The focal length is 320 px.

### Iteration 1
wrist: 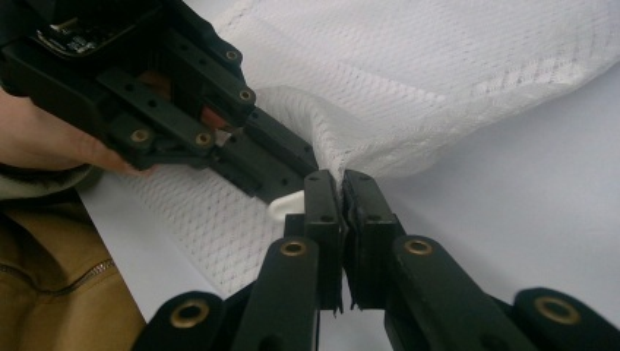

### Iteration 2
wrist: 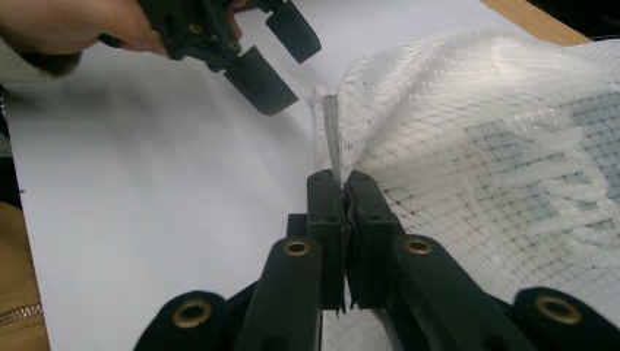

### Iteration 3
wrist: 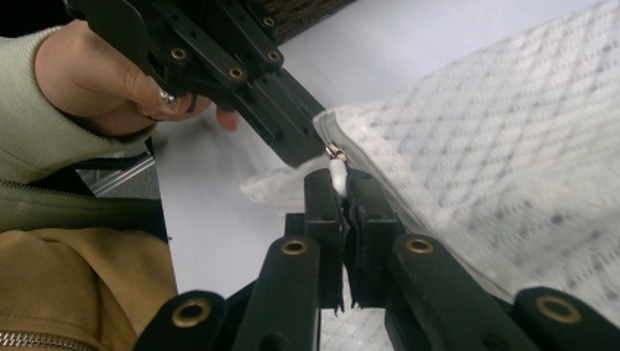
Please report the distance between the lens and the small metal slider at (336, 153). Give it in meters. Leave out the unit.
0.118
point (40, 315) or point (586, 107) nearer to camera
point (586, 107)
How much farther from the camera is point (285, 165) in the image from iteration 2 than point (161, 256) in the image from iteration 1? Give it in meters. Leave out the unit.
0.050
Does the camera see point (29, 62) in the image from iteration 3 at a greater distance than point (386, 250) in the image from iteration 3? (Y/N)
Y
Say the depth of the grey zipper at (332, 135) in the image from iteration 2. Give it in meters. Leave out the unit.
0.122
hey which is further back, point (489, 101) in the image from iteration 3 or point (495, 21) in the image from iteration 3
point (495, 21) in the image from iteration 3
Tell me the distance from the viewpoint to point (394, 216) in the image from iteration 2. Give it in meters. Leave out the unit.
0.079
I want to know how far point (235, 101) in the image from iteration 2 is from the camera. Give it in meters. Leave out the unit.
0.280
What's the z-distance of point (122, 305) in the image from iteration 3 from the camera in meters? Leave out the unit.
0.223
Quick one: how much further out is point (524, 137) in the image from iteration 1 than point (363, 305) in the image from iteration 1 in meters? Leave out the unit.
0.087
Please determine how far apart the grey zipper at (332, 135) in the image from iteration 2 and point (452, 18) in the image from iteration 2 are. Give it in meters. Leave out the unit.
0.340
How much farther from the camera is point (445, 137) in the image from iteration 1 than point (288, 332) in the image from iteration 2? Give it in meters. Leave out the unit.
0.103
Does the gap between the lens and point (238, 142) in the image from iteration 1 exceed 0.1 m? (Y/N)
Y
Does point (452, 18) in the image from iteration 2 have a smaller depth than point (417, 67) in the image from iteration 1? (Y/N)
N
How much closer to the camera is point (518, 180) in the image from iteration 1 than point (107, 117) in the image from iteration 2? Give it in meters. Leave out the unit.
0.105
